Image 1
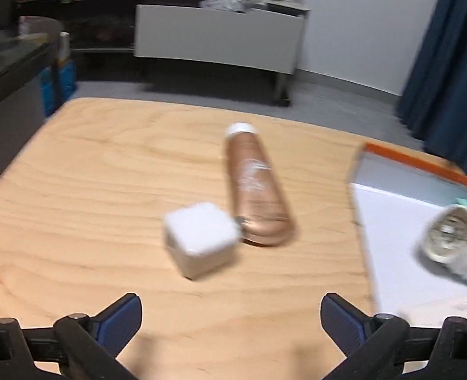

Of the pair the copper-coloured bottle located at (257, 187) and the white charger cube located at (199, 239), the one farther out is the copper-coloured bottle.
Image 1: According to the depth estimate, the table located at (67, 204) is 239 mm from the camera.
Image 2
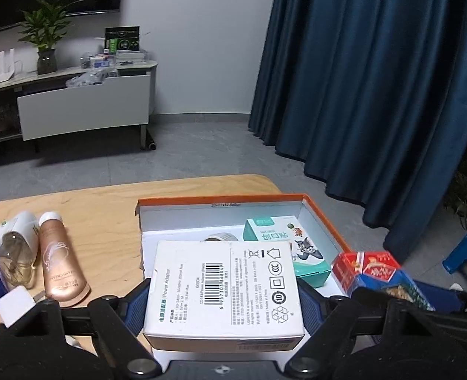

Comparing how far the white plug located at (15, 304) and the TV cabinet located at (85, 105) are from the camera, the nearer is the white plug.
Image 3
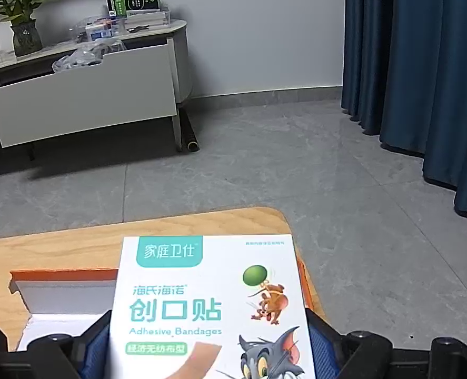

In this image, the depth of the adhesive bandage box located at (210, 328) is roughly 113 mm.
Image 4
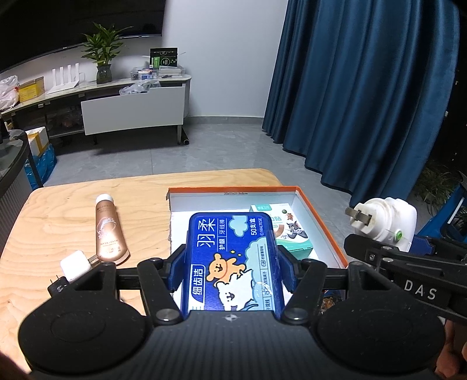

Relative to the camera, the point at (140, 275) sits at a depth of 84 mm.
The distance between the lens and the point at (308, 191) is 1176 mm.
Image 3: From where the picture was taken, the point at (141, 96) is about 1165 mm away.
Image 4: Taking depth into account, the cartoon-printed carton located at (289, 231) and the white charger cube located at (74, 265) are 304 mm apart.
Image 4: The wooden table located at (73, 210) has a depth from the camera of 321 mm.
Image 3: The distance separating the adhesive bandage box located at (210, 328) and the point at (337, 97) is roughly 1783 mm.
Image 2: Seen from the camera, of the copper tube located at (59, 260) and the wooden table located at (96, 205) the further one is the wooden table.
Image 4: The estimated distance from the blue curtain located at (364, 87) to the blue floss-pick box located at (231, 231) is 1124 mm.
